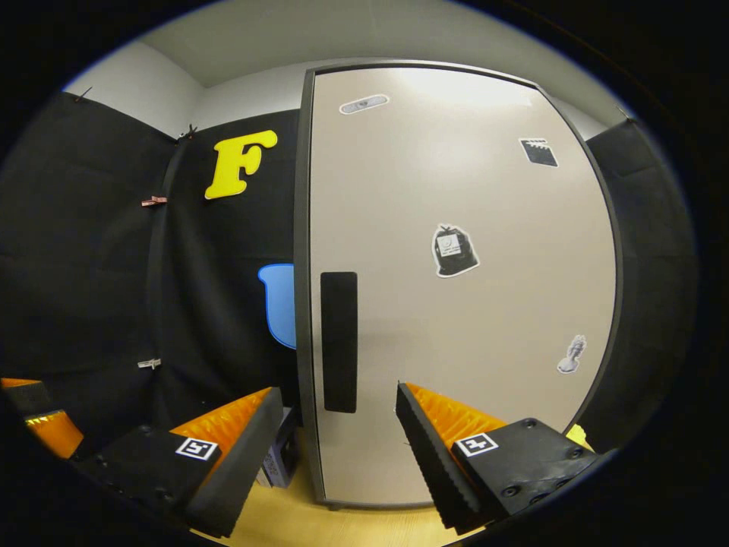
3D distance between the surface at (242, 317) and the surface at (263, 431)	24.7 in
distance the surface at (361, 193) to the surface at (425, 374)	7.7 in
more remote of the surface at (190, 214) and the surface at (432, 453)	the surface at (190, 214)
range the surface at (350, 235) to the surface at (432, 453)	7.6 in
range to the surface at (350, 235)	8.5 in
